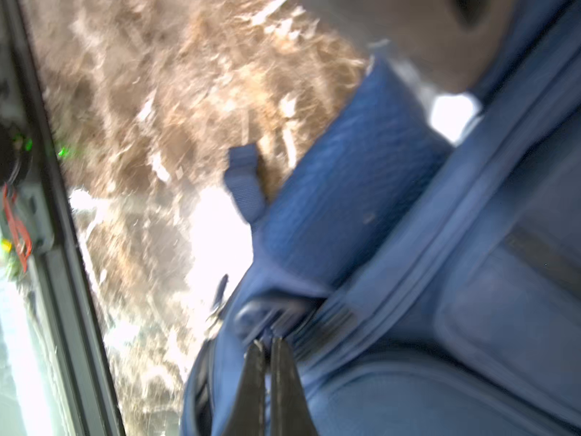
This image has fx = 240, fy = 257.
1. Need depth of the spot at (x=193, y=241) from the camera. [inches] Leave out the unit.
8.3
2. If I'm looking through this camera, how far away is the spot at (x=222, y=261), in inches? Leave out the unit.
8.2
3. What's the depth of the spot at (x=196, y=247) in this frame, in inches? Leave out the unit.
8.3
4. Depth reading at the spot at (x=199, y=161), in inches? Leave out the unit.
8.1
5. I want to know how far the spot at (x=242, y=185) is from the camera. [inches] Leave out the unit.
7.6
